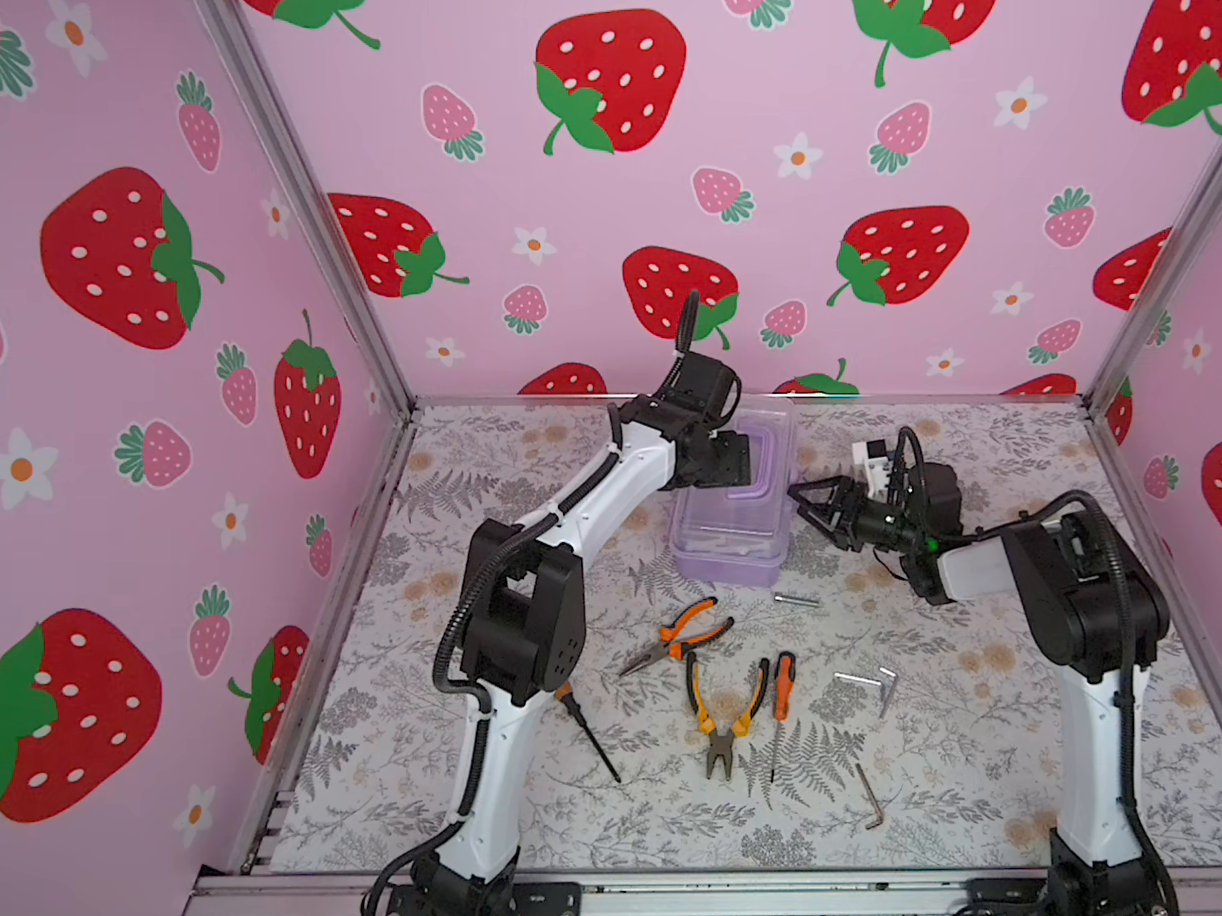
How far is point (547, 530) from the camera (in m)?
0.588
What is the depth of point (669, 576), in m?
1.030
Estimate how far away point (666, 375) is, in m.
0.811
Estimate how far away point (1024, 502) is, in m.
1.112
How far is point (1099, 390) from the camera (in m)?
1.244
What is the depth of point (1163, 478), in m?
1.105
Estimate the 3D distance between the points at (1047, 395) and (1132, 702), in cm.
79.1
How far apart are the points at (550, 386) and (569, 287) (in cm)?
21.2
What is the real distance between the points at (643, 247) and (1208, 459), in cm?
84.7
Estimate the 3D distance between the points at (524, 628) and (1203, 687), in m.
0.864
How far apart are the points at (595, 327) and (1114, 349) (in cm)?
84.6
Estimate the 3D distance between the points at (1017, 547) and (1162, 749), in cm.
44.2
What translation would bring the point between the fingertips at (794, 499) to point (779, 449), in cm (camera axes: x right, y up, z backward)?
-2.1, 6.9, 0.6
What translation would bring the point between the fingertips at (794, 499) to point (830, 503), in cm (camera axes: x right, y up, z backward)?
3.8, -0.2, 7.4
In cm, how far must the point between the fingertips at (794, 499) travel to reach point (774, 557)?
9.8
